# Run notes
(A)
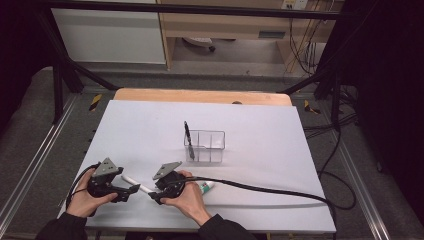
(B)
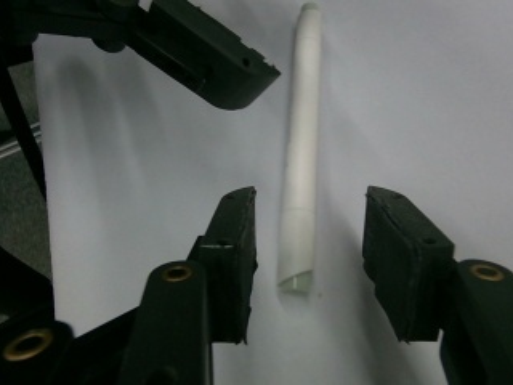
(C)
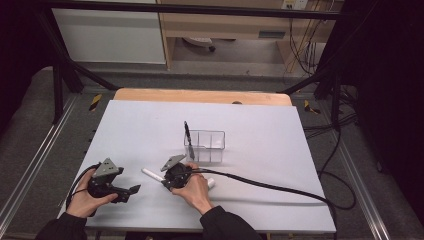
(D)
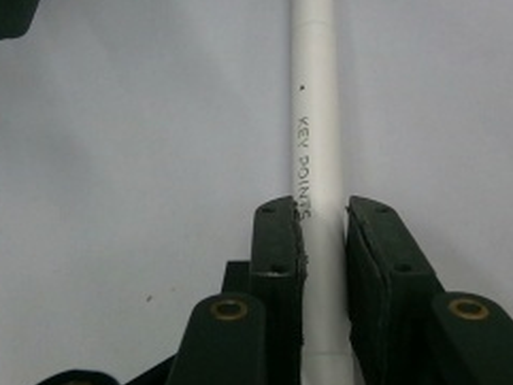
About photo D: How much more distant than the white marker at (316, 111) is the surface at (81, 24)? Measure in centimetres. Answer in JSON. {"result_cm": 4.0}
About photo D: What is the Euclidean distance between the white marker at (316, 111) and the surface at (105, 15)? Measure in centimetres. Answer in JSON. {"result_cm": 8.7}
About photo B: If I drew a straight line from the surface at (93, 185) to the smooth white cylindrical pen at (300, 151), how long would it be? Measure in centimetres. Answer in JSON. {"result_cm": 9.5}
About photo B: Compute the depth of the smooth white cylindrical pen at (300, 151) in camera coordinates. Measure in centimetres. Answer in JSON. {"result_cm": 13.8}
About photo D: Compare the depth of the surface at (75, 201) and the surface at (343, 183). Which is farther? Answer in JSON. {"result": "surface at (75, 201)"}
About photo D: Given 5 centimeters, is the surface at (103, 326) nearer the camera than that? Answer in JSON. {"result": false}
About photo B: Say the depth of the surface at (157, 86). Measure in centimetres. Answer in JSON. {"result_cm": 18.7}
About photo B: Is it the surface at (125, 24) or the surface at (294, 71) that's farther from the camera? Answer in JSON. {"result": "surface at (294, 71)"}
